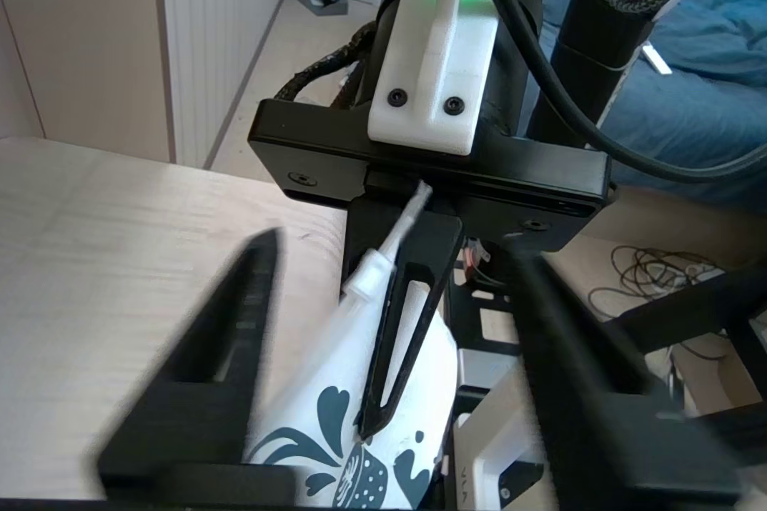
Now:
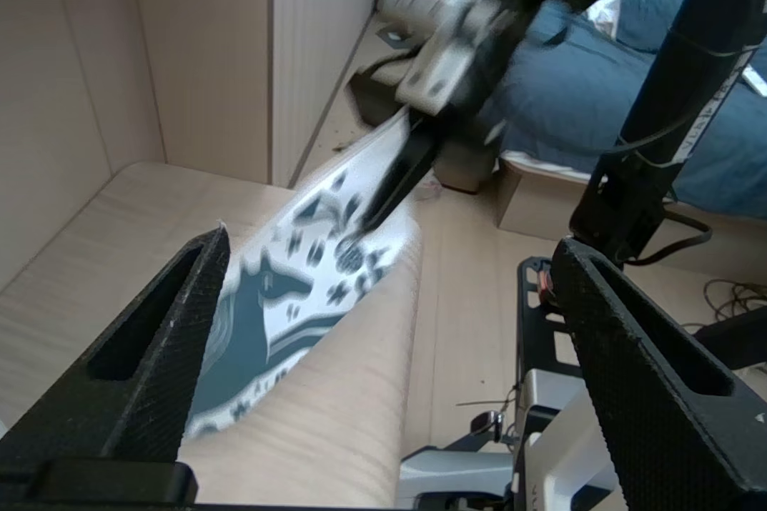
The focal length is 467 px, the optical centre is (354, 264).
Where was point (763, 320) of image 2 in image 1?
[682, 302]
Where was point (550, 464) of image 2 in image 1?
[479, 448]
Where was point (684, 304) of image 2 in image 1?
[594, 270]
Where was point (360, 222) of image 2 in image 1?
moved
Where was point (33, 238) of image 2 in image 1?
out of view
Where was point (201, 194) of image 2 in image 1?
[90, 175]
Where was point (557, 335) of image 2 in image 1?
[484, 312]
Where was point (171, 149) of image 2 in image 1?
[49, 122]
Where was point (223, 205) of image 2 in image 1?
[115, 186]
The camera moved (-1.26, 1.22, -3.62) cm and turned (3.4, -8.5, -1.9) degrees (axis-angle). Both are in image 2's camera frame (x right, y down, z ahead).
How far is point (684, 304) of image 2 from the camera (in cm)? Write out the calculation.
Same point in image 1: (594, 270)
Lens distortion: small
Corrected for the turn = (594, 270) rotated by (-3.4, 8.5, 1.9) degrees = (690, 310)
Shift in x = 690 - 684 = 6 px, too small to triangulate
Depth by eye ≈ 164.6 cm
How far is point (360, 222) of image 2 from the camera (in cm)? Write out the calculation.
Same point in image 1: it moved, so can't triangulate
Depth by eye ≈ 32.0 cm
